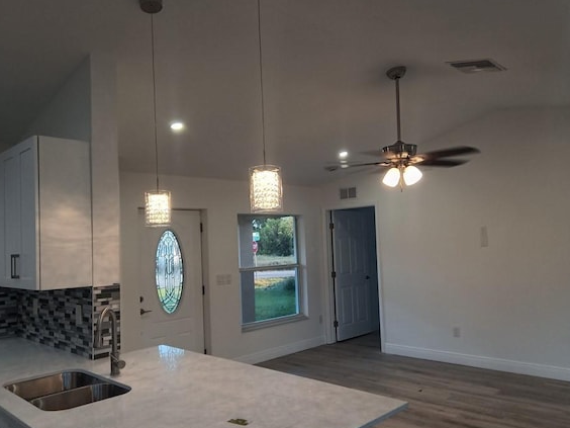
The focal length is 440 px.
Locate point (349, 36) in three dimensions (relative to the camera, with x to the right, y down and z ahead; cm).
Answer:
(41, -113, 285)

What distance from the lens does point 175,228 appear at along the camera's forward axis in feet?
16.8

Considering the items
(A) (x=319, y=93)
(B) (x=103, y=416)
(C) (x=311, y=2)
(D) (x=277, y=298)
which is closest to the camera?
(B) (x=103, y=416)

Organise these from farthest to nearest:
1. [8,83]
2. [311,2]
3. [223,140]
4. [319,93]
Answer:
[223,140]
[319,93]
[8,83]
[311,2]

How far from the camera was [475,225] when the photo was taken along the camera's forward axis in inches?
204

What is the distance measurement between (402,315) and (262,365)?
1969 millimetres

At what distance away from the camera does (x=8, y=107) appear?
331cm

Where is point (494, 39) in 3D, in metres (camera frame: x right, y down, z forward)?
(1.35, -1.12, 2.85)

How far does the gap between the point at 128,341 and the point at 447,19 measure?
13.3ft

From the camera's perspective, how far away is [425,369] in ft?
16.8

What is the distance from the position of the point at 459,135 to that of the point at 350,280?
286 cm

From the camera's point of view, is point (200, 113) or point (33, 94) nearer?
point (33, 94)

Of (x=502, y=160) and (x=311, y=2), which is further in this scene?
(x=502, y=160)

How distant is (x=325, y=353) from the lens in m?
6.07

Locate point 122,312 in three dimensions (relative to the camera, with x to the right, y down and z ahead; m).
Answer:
(-1.67, 1.01, 4.52)

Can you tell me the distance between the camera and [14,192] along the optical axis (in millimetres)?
2823

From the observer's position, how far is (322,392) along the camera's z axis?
1.90 metres

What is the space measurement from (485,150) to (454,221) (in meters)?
0.90

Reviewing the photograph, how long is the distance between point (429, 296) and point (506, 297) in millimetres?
934

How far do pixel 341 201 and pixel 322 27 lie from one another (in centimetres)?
397

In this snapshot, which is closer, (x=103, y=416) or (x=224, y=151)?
(x=103, y=416)

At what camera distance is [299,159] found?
540 centimetres

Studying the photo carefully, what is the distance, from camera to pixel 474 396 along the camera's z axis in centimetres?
418
